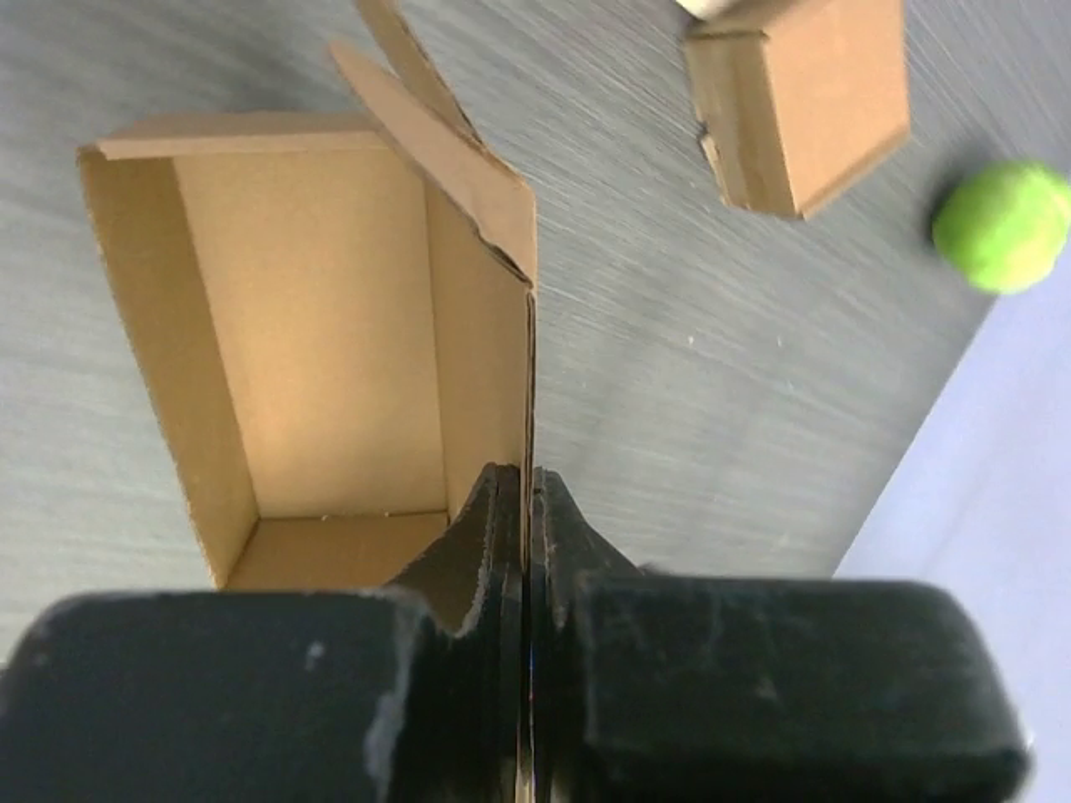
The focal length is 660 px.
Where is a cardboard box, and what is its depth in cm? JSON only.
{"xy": [797, 79], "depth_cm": 34.7}
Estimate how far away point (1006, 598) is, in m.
0.63
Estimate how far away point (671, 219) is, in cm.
41.9
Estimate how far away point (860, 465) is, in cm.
65.7
